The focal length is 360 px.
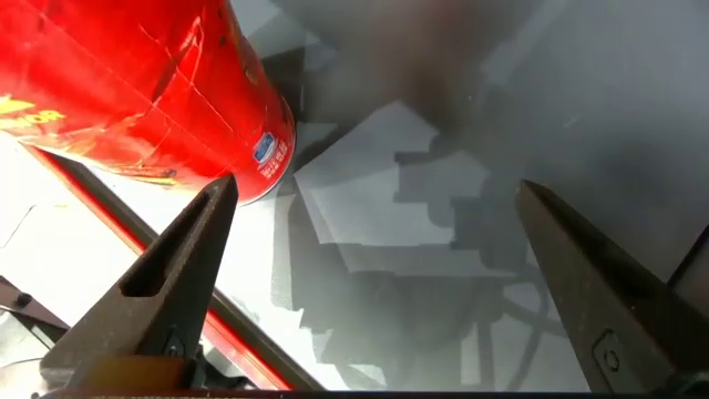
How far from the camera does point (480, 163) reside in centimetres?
17.4

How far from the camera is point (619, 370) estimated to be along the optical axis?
0.075 meters

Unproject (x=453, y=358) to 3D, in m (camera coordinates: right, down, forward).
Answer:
(0.043, 0.069, 0.157)

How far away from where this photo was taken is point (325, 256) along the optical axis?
16.8 cm

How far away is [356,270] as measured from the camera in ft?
0.546

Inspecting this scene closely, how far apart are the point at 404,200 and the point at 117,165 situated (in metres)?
0.117

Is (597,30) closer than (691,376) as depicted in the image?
No

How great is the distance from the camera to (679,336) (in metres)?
0.067

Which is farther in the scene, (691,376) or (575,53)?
(575,53)

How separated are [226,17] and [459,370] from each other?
6.18 inches

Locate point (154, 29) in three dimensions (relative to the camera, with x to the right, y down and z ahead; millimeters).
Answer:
(-36, -31, 63)

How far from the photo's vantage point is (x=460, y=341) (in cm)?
15.9

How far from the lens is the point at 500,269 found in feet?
0.537

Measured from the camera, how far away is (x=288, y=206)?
17.3 cm

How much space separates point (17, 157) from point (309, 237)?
156 mm

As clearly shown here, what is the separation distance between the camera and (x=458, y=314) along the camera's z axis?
0.161m

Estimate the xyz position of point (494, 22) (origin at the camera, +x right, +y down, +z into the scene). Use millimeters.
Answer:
(74, -95, 189)

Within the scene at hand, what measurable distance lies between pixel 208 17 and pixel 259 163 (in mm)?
71

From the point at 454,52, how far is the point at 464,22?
18 mm

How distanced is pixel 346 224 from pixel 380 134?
4.8 cm

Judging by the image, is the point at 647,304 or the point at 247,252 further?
the point at 247,252
